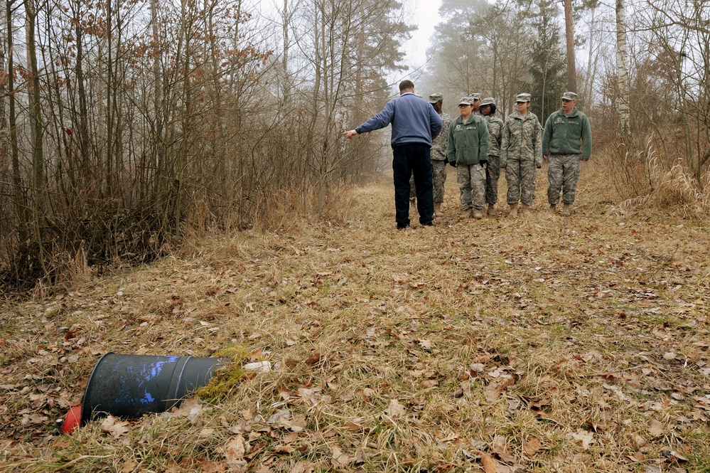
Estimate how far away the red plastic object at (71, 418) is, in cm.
320.9
